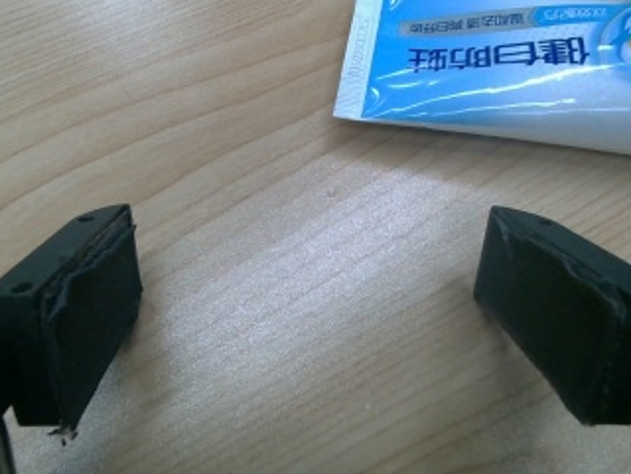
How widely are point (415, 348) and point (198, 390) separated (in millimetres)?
51

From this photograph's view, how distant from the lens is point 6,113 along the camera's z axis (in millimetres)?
117

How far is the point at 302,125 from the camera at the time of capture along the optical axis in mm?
125

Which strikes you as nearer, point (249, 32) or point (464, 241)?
point (464, 241)

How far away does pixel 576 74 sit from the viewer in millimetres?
109

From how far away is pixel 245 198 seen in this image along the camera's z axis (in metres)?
0.11

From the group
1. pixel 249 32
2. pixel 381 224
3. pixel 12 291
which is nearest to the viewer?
pixel 12 291

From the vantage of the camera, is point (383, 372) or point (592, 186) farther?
point (592, 186)

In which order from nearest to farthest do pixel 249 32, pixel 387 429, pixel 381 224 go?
1. pixel 387 429
2. pixel 381 224
3. pixel 249 32

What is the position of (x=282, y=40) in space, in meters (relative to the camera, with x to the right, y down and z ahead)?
(-0.011, -0.064, 0.138)

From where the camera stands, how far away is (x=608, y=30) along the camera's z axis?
11.2 centimetres

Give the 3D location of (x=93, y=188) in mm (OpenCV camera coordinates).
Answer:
(-60, -13, 110)

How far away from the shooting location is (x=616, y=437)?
0.10 meters

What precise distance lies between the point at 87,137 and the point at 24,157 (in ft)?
0.06

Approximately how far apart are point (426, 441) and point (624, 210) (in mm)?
84

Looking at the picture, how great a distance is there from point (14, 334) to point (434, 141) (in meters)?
0.11

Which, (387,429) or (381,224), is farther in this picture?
(381,224)

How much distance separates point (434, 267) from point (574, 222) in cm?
4.2

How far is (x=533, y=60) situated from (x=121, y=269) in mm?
111

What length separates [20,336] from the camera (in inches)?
2.29

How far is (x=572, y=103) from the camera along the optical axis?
0.11 m

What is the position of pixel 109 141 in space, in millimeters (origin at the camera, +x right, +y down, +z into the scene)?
(-59, -27, 117)

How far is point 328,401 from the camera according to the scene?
95mm
